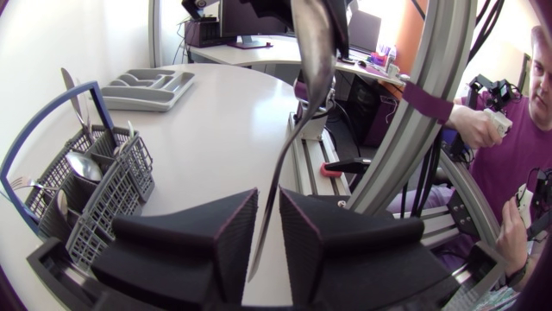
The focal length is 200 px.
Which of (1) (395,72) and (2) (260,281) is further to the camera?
(1) (395,72)

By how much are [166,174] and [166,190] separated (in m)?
0.04

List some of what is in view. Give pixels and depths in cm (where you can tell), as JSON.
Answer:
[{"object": "basket", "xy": [87, 190]}, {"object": "grey organizer", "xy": [154, 86], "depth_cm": 57.8}]

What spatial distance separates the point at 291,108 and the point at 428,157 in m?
0.51

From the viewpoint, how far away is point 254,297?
0.20 metres

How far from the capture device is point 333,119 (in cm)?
211.7

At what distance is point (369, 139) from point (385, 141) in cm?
178.6

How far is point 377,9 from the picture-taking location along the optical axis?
1.69 metres

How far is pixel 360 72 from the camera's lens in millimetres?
1305

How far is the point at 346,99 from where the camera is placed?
7.871 feet

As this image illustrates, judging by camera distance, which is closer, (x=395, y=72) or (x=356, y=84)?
(x=395, y=72)

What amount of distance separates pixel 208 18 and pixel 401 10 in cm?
203.8

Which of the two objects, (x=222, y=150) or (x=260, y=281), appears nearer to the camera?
(x=260, y=281)

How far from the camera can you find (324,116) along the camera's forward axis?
417 millimetres

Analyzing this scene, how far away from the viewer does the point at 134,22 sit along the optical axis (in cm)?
81.7

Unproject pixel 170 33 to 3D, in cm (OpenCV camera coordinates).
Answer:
(-75.5, -83.3, 121.6)

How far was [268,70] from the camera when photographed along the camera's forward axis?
223.2 centimetres

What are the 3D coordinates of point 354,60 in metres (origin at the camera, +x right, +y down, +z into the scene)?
(0.828, -0.759, 1.620)
